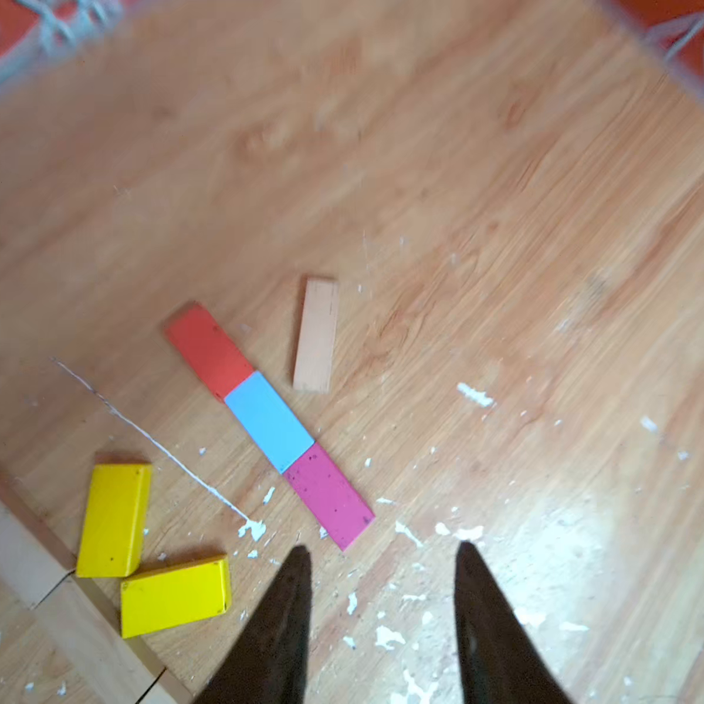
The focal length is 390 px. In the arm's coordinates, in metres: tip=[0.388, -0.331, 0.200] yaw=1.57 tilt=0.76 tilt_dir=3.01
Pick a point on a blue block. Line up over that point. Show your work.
Blue block: at (256, 404)
Going straight down, the gripper lands at: (351, 500)
Error right in the picture ≈ -0.064 m
Error up in the picture ≈ 0.057 m
Picture right, in the arm's axes = (cos(yaw), sin(yaw)) = (cos(1.57), sin(1.57)) = (0.001, 1.000)
Picture up, in the arm's axes = (-sin(yaw), cos(yaw)) = (-1.000, 0.001)
Move = error right * picture right + error up * picture up = -0.064 * (0.001, 1.000) + 0.057 * (-1.000, 0.001) = (-0.057, -0.064) m
Target = tip + move = (0.388, -0.331) + (-0.057, -0.064) = (0.331, -0.395) m
Length of the move = sqrt((-0.057)^2 + (-0.064)^2) = 0.086 m
Lined up already (within 0.02 m)? 0.086 >= 0.02, so no
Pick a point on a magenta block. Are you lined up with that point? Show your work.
Magenta block: at (315, 477)
Going straight down, the gripper lands at: (351, 500)
Error right in the picture ≈ -0.023 m
Error up in the picture ≈ 0.013 m
Picture right, in the arm's axes = (cos(yaw), sin(yaw)) = (cos(1.57), sin(1.57)) = (0.001, 1.000)
Picture up, in the arm's axes = (-sin(yaw), cos(yaw)) = (-1.000, 0.001)
Move = error right * picture right + error up * picture up = -0.023 * (0.001, 1.000) + 0.013 * (-1.000, 0.001) = (-0.013, -0.023) m
Target = tip + move = (0.388, -0.331) + (-0.013, -0.023) = (0.375, -0.354) m
Length of the move = sqrt((-0.013)^2 + (-0.023)^2) = 0.026 m
Lined up (within 0.02 m)? 0.026 >= 0.02, so no
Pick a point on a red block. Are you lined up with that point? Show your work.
Red block: at (194, 331)
Going straight down, the gripper lands at: (351, 500)
Error right in the picture ≈ -0.109 m
Error up in the picture ≈ 0.103 m
Picture right, in the arm's axes = (cos(yaw), sin(yaw)) = (cos(1.57), sin(1.57)) = (0.001, 1.000)
Picture up, in the arm's axes = (-sin(yaw), cos(yaw)) = (-1.000, 0.001)
Move = error right * picture right + error up * picture up = -0.109 * (0.001, 1.000) + 0.103 * (-1.000, 0.001) = (-0.103, -0.109) m
Target = tip + move = (0.388, -0.331) + (-0.103, -0.109) = (0.285, -0.440) m
Length of the move = sqrt((-0.103)^2 + (-0.109)^2) = 0.150 m
Lined up (within 0.02 m)? 0.150 >= 0.02, so no
